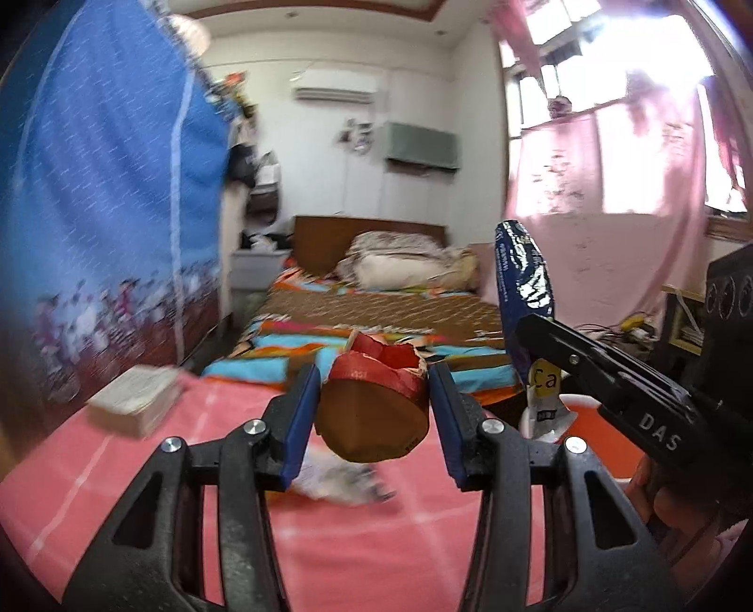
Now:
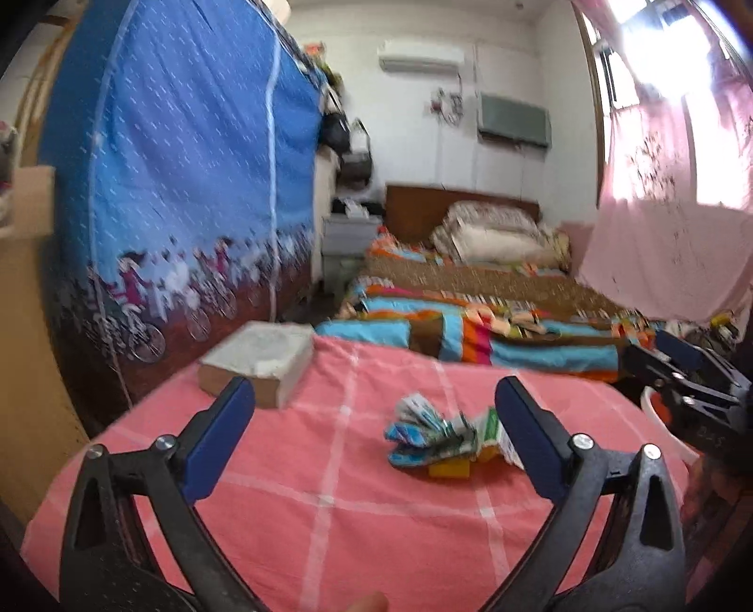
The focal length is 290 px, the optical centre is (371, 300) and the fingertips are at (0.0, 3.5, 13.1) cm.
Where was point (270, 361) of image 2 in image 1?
[137, 400]
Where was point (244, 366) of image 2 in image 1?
[118, 405]
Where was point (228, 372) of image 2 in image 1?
[104, 410]
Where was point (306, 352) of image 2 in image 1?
[169, 392]
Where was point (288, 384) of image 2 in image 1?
[148, 419]
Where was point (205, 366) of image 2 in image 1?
[89, 405]
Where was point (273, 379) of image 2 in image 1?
[131, 416]
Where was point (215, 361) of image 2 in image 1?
[97, 401]
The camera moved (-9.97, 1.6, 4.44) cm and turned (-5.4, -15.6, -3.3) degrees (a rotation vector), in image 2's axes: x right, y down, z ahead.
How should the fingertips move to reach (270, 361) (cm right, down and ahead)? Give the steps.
Match in image 1: (137, 400)
Lens distortion: too large to triangulate
Depth ≈ 25.9 cm
Right of the camera ≈ -9.5 cm
Down from the camera ≈ 5.8 cm
Offset = (right, down, depth) − fingertips = (-9.5, 5.8, 25.9) − (0.0, 3.5, 13.1) = (-9.5, 2.3, 12.8) cm
Between the fingers? no
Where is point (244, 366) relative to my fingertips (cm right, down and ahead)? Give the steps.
Match in image 1: (118, 405)
Lens distortion: too large to triangulate
Depth ≈ 24.4 cm
Right of the camera ≈ -11.6 cm
Down from the camera ≈ 6.1 cm
Offset = (right, down, depth) − fingertips = (-11.6, 6.1, 24.4) − (0.0, 3.5, 13.1) = (-11.6, 2.6, 11.3) cm
Between the fingers? no
